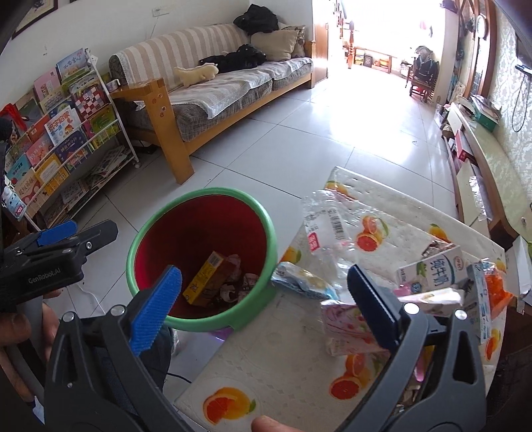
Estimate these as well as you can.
Looking at this photo, what's the depth of the wooden-framed sofa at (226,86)? Tell me briefly.

105.3 centimetres from the camera.

What's the small blue-and-white packet's width? Answer in a sentence.

It measures about 2.8 centimetres.

How far off is the green-rimmed red bin from whoever took this picture? Tell me briefly.

36.6 centimetres from the camera.

